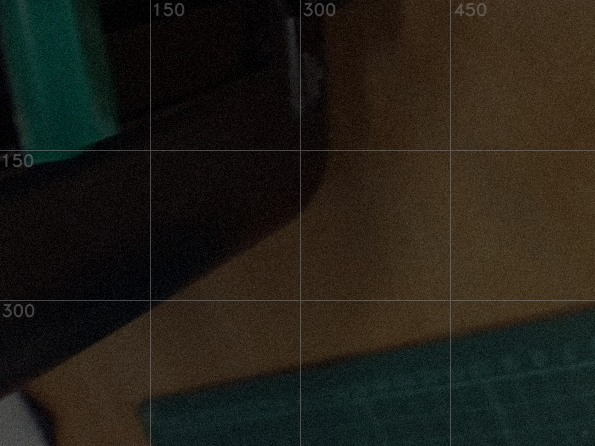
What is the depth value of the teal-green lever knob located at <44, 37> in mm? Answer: about 208 mm
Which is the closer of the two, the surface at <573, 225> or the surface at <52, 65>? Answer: the surface at <52, 65>
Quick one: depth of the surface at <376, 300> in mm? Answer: about 458 mm
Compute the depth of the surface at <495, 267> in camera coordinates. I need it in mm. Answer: about 417 mm
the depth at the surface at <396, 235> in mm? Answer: about 439 mm
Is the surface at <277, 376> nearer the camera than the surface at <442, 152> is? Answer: no
